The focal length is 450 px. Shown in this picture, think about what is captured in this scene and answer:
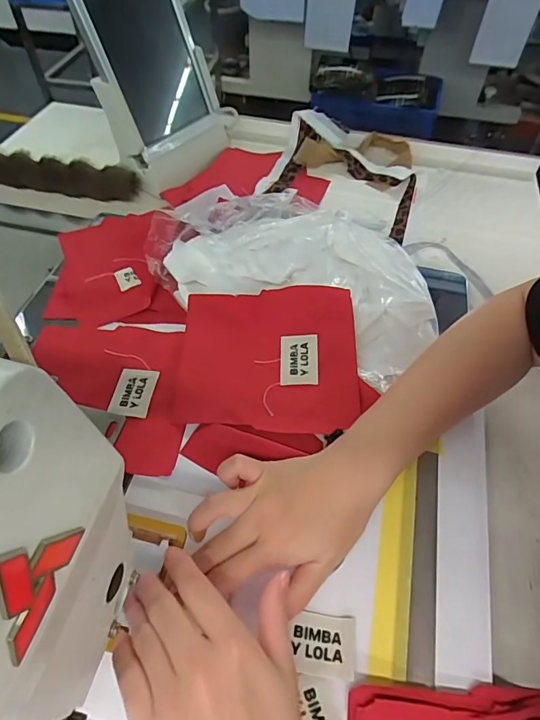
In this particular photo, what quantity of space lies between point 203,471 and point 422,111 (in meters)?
2.40

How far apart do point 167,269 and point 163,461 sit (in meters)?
0.21

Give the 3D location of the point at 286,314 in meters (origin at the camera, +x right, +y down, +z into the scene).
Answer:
(0.016, -0.044, 0.431)

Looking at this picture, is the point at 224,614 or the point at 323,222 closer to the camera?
the point at 224,614

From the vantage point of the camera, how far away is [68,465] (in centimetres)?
14.1

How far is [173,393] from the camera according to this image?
40.3 centimetres

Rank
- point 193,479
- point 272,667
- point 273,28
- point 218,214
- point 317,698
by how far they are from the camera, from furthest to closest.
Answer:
point 273,28 → point 218,214 → point 193,479 → point 317,698 → point 272,667

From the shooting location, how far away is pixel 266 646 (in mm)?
250

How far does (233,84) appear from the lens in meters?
2.23

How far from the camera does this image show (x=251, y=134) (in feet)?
2.36

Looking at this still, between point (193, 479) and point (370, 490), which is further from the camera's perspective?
point (193, 479)

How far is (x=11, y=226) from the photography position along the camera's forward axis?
56.0cm

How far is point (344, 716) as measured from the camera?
0.893ft

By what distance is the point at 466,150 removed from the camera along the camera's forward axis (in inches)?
27.06

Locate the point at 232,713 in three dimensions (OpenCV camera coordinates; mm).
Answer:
(-18, 170, 216)

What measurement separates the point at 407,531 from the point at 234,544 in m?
0.13

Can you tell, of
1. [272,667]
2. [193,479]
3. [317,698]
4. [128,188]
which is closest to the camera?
[272,667]

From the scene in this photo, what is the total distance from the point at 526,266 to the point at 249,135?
0.46 m

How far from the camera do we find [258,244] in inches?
18.43

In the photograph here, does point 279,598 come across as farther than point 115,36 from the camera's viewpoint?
No

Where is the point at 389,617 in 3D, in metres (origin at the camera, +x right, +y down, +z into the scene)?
(0.082, 0.176, 0.308)

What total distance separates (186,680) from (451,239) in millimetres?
560

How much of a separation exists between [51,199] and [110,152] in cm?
10.9
